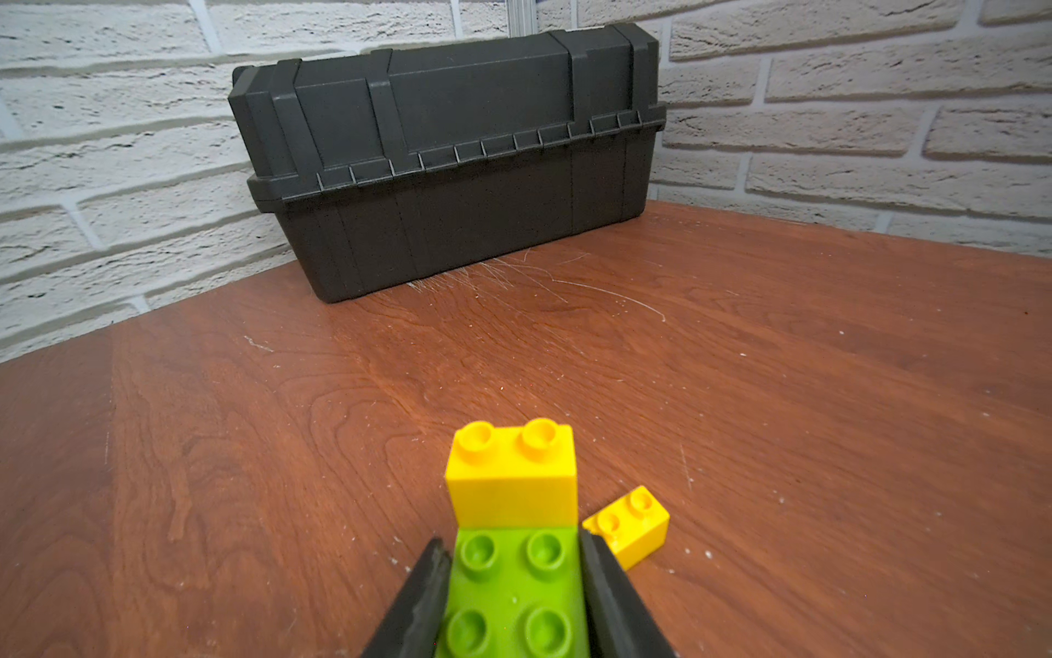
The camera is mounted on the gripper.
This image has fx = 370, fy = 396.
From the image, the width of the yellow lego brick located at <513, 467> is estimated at 2.9 cm.
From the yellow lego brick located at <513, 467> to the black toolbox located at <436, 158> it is 31.9 cm.
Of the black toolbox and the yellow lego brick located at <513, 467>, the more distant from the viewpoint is the black toolbox.
